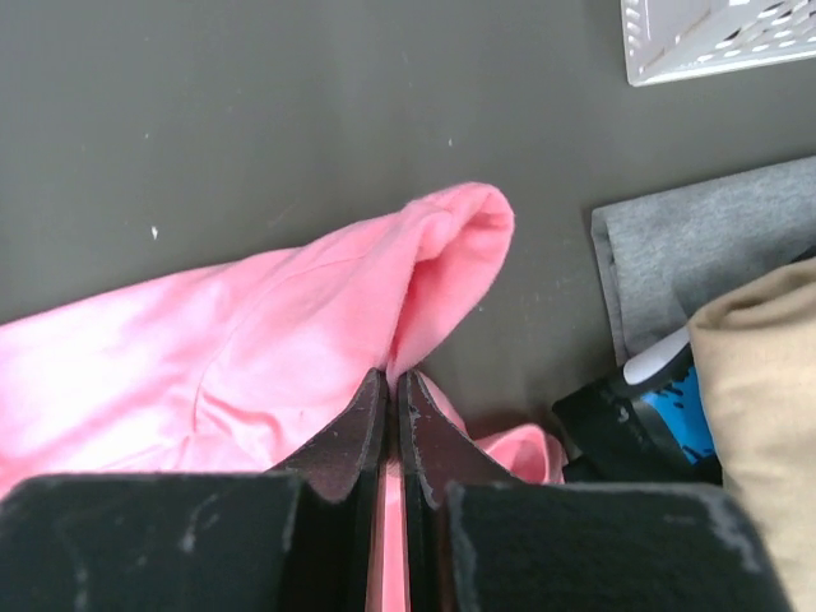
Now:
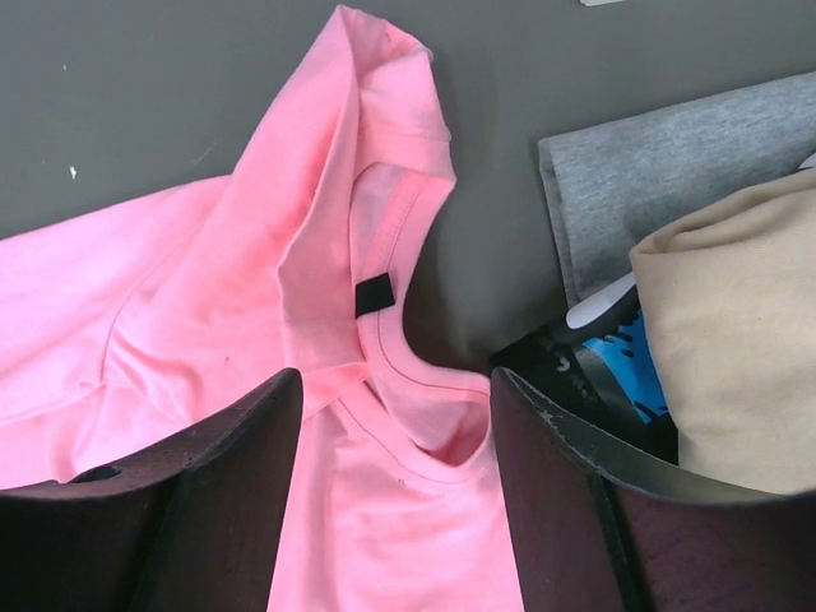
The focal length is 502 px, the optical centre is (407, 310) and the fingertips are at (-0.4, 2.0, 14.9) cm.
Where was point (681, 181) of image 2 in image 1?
[721, 250]
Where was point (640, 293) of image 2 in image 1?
[696, 361]
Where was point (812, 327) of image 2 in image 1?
out of view
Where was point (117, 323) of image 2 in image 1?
[204, 382]
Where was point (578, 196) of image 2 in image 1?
[631, 264]
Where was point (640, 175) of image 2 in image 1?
[687, 246]
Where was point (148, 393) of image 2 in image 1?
[234, 438]
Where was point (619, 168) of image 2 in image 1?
[668, 240]
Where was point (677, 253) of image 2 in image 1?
[732, 331]
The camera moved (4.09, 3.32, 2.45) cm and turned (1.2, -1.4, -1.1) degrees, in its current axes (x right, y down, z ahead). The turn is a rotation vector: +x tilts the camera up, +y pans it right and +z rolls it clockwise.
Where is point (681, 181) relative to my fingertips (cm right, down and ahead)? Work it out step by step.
Match in image 1: (721, 250)
Lens distortion: small
Without the rotation = (721, 250) rotated by (-1.2, 1.4, 1.1) degrees = (739, 266)
Shift in y = 266 − 181 = 85 px
Pixels from centre = 266 − 310 = -44 px
Depth = (focal length × move down − pixels from centre × move ahead) / shift = (502 × 3.32 − (-44) × 2.45) / 85 = (1666.64 − (-107.8)) / 85 = 1774.44 / 85 = 20.9 cm
Right of the camera = (x − centre x) × depth / focal length = (681 − 407) × 20.9 / 502 = 11.4 cm
Down from the camera = (y − centre y) × depth / focal length = (181 − 310) × 20.9 / 502 = -5.4 cm
Offset = (right, down, depth) − fingertips = (11.4, -5.4, 20.9) − (-0.4, 2.0, 14.9) = (11.8, -7.4, 6.0) cm
Is that point where the fingertips would close? no
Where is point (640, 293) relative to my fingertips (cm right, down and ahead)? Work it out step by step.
Match in image 1: (696, 361)
Lens distortion: small
Without the rotation = (696, 361) rotated by (-1.2, 1.4, 1.1) degrees = (712, 378)
Shift in y = 378 − 293 = 85 px
Pixels from centre = 378 − 310 = 68 px
Depth = (focal length × move down − pixels from centre × move ahead) / shift = (502 × 3.32 − 68 × 2.45) / 85 = (1666.64 − 166.6) / 85 = 1500.04 / 85 = 17.6 cm
Right of the camera = (x − centre x) × depth / focal length = (640 − 407) × 17.6 / 502 = 8.2 cm
Down from the camera = (y − centre y) × depth / focal length = (293 − 310) × 17.6 / 502 = -0.6 cm
Offset = (right, down, depth) − fingertips = (8.2, -0.6, 17.6) − (-0.4, 2.0, 14.9) = (8.6, -2.6, 2.7) cm
Is that point where the fingertips would close? no
